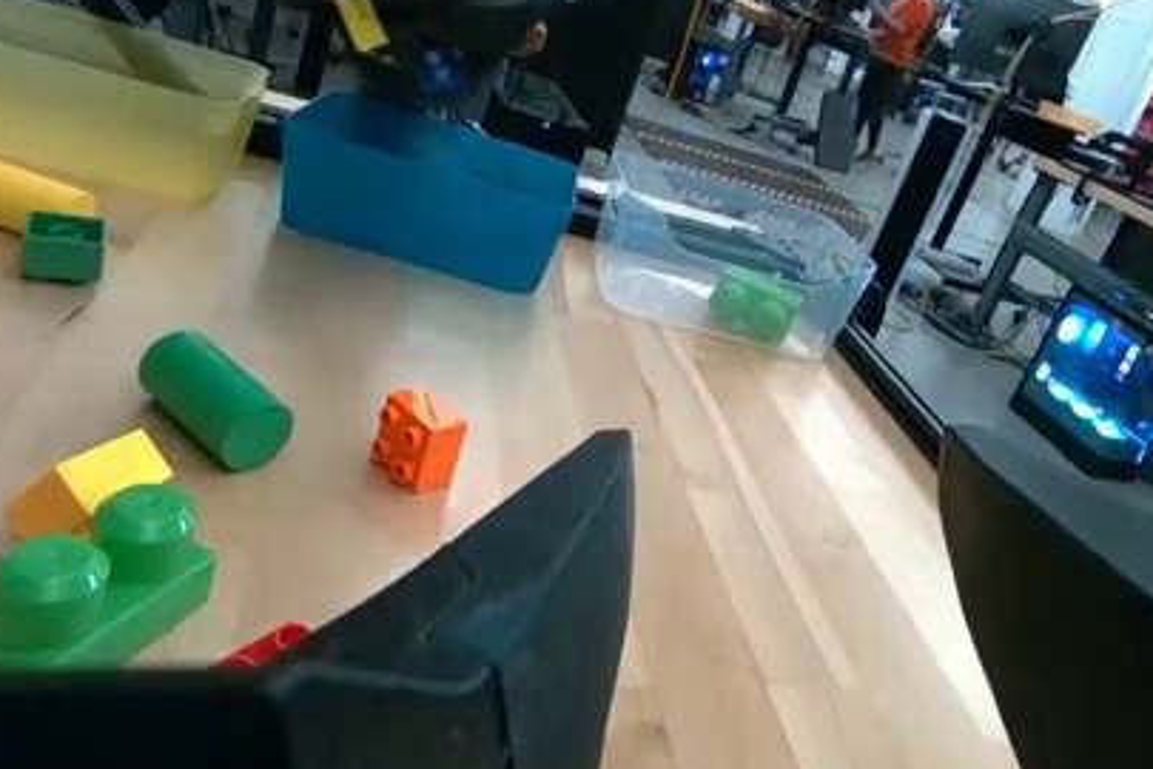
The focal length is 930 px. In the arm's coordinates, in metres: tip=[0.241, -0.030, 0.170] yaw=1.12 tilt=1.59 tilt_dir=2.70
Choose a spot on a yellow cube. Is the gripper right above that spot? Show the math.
Yellow cube: at (55, 511)
Where the gripper would land: below the image
Gap right in the image ≈ -0.157 m
Gap up in the image ≈ 0.144 m
Image right, in the arm's axes = (cos(yaw), sin(yaw)) = (cos(1.12), sin(1.12)) = (0.436, 0.900)
Image up, in the arm's axes = (-sin(yaw), cos(yaw)) = (-0.900, 0.436)
Move = gap right * image right + gap up * image up = -0.157 * (0.436, 0.900) + 0.144 * (-0.900, 0.436) = (-0.198, -0.079) m
Target = tip + move = (0.241, -0.030) + (-0.198, -0.079) = (0.043, -0.109) m
Distance to move = sqrt((-0.198)^2 + (-0.079)^2) = 0.213 m
Lined up (within 0.02 m)? 0.213 >= 0.02, so no
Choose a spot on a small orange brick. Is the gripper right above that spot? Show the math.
Small orange brick: at (419, 437)
Where the gripper would land: below the image
Gap right in the image ≈ -0.073 m
Gap up in the image ≈ 0.240 m
Image right, in the arm's axes = (cos(yaw), sin(yaw)) = (cos(1.12), sin(1.12)) = (0.436, 0.900)
Image up, in the arm's axes = (-sin(yaw), cos(yaw)) = (-0.900, 0.436)
Move = gap right * image right + gap up * image up = -0.073 * (0.436, 0.900) + 0.240 * (-0.900, 0.436) = (-0.248, 0.039) m
Target = tip + move = (0.241, -0.030) + (-0.248, 0.039) = (-0.007, 0.009) m
Distance to move = sqrt((-0.248)^2 + 0.039^2) = 0.251 m
Lined up (within 0.02 m)? 0.251 >= 0.02, so no
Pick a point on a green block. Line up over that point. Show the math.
Green block: at (66, 240)
Where the gripper would land: below the image
Gap right in the image ≈ -0.261 m
Gap up in the image ≈ 0.312 m
Image right, in the arm's axes = (cos(yaw), sin(yaw)) = (cos(1.12), sin(1.12)) = (0.436, 0.900)
Image up, in the arm's axes = (-sin(yaw), cos(yaw)) = (-0.900, 0.436)
Move = gap right * image right + gap up * image up = -0.261 * (0.436, 0.900) + 0.312 * (-0.900, 0.436) = (-0.395, -0.099) m
Target = tip + move = (0.241, -0.030) + (-0.395, -0.099) = (-0.154, -0.129) m
Distance to move = sqrt((-0.395)^2 + (-0.099)^2) = 0.407 m
Lined up to begin with (within 0.02 m)? 0.407 >= 0.02, so no
